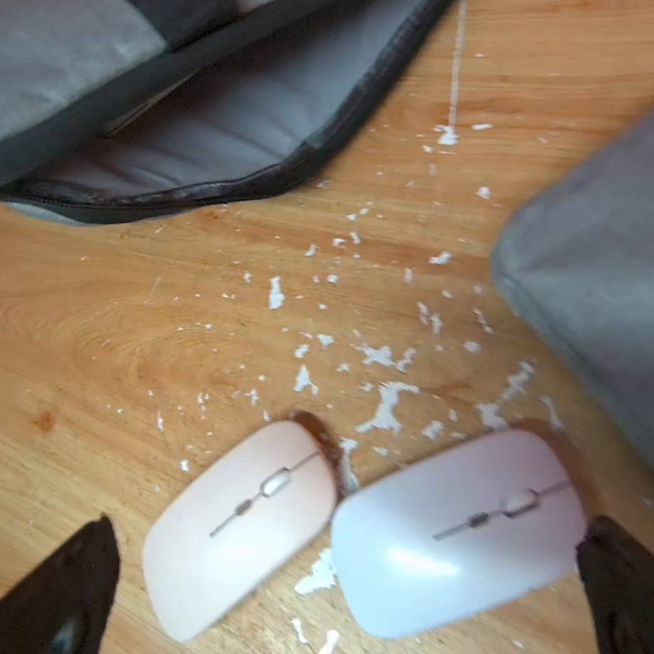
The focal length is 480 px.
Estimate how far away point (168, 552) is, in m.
0.240
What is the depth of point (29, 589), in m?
0.075
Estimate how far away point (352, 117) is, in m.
0.320
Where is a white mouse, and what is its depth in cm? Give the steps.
Location: (460, 534)
Edge pixels: (339, 582), (572, 487)
Span in the image = sqrt((572 - 339)^2 + (582 - 487)^2) = 252 px
Actual span: about 10.9 cm
Depth = focal length * actual span / span in the image = 480 * 10.9 / 252 = 20.8 cm
